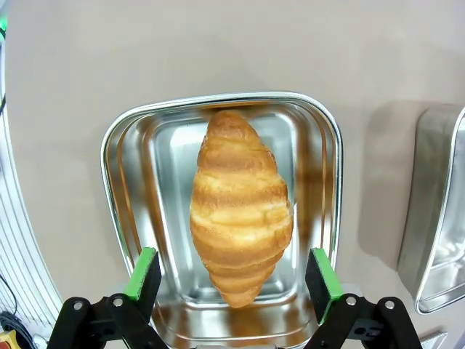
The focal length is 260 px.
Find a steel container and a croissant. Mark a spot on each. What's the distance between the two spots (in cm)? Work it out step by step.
Steel container: at (120, 189), depth: about 14.5 cm
Croissant: at (240, 211), depth: about 14.8 cm
Gap across the image: about 7.2 cm
Depth gap = 14.8 - 14.5 = 0.3 cm
Total distance = sqrt(gap across the image^2 + depth gap^2) = sqrt(7.2^2 + 0.3^2) = 7.2 cm
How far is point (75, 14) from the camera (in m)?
0.15
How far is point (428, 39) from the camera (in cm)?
15.2
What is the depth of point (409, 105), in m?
0.17
